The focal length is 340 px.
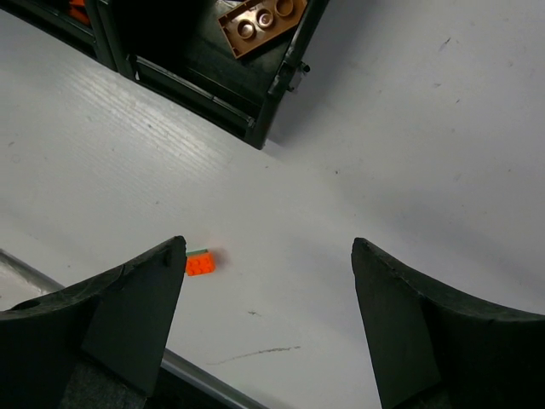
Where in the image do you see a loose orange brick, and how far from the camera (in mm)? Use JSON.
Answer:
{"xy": [201, 263], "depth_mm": 294}

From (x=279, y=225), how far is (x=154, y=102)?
14.9 centimetres

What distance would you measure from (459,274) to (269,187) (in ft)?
0.59

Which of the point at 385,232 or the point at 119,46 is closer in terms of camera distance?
the point at 119,46

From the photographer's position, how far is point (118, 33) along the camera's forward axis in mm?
207

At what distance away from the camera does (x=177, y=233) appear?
309 mm

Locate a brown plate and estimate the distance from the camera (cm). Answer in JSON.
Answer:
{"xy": [261, 24], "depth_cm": 24.5}

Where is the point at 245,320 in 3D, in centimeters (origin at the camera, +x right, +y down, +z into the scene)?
(-3.3, 11.5, 32.5)

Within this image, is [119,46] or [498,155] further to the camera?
[498,155]

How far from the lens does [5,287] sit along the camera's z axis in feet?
1.12

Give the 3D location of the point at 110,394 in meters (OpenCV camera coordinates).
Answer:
(-0.044, 0.050, 0.085)

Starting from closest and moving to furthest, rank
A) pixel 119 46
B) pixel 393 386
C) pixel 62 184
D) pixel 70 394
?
pixel 70 394
pixel 393 386
pixel 119 46
pixel 62 184

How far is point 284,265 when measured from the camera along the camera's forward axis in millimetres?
305

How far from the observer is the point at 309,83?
0.26 metres

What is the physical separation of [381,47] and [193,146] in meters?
0.17

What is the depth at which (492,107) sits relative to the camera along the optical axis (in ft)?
0.82

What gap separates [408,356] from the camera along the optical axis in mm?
82

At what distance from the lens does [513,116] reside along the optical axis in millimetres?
251

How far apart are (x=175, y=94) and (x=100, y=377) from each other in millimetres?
201
